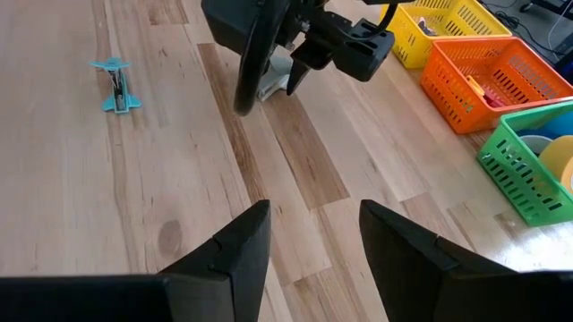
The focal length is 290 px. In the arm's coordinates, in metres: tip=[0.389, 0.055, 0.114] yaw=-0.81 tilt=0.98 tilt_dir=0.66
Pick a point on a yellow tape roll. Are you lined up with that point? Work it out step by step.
Yellow tape roll: at (556, 156)
Where the gripper would land, going straight down: (283, 284)
Offset right in the picture: about 0.233 m
Offset up in the picture: about 0.100 m
Picture right, in the arm's axes = (cos(yaw), sin(yaw)) = (cos(-0.81), sin(-0.81)) = (0.689, -0.724)
Picture up, in the arm's axes = (-sin(yaw), cos(yaw)) = (0.724, 0.689)
Move = offset right * picture right + offset up * picture up = 0.233 * (0.689, -0.724) + 0.100 * (0.724, 0.689) = (0.233, -0.100) m
Target = tip + move = (0.389, 0.055) + (0.233, -0.100) = (0.622, -0.045) m
Distance to move = sqrt(0.233^2 + (-0.100)^2) = 0.254 m
Lined up (within 0.02 m)? 0.254 >= 0.02, so no
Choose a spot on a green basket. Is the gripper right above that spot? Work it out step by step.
Green basket: at (540, 198)
Where the gripper would land, going straight down: (283, 284)
Offset right in the picture: about 0.235 m
Offset up in the picture: about 0.077 m
Picture right, in the arm's axes = (cos(yaw), sin(yaw)) = (cos(-0.81), sin(-0.81)) = (0.689, -0.724)
Picture up, in the arm's axes = (-sin(yaw), cos(yaw)) = (0.724, 0.689)
Move = offset right * picture right + offset up * picture up = 0.235 * (0.689, -0.724) + 0.077 * (0.724, 0.689) = (0.218, -0.117) m
Target = tip + move = (0.389, 0.055) + (0.218, -0.117) = (0.607, -0.062) m
Distance to move = sqrt(0.218^2 + (-0.117)^2) = 0.247 m
Lined up (within 0.02 m)? 0.247 >= 0.02, so no
